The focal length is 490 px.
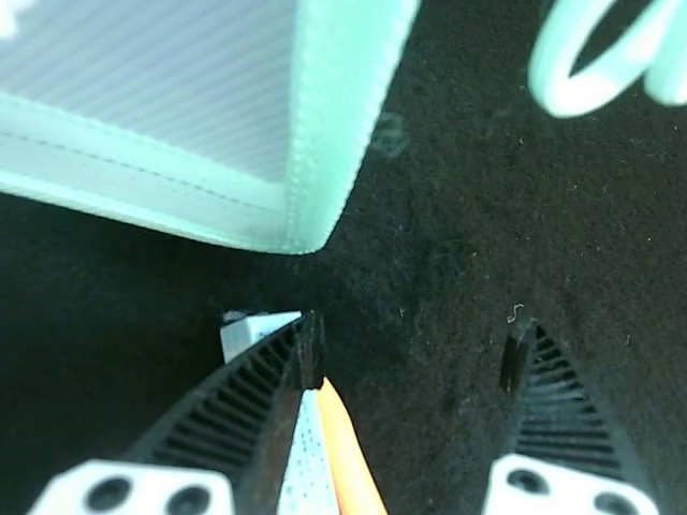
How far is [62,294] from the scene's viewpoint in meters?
0.14

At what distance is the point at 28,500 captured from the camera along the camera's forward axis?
12.2cm

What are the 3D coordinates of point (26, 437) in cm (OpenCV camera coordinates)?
(-8.1, 4.8, 12.6)

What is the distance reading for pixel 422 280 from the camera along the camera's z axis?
16.4 centimetres

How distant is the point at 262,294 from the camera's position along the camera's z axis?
0.15m

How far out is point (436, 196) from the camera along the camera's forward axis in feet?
0.57

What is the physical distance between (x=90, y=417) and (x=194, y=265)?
0.05m

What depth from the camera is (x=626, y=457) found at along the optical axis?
81mm

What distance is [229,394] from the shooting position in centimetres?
9.9

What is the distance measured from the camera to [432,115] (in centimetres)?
18.2

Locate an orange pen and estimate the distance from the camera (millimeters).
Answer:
[346, 452], 132 millimeters

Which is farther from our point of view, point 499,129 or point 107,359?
point 499,129

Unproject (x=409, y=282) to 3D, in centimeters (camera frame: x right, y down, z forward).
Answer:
(2.4, 1.1, 16.2)

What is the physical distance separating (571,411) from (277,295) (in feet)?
0.29

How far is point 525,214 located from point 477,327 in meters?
0.05

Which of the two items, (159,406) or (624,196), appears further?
(624,196)

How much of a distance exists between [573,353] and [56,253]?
0.554ft
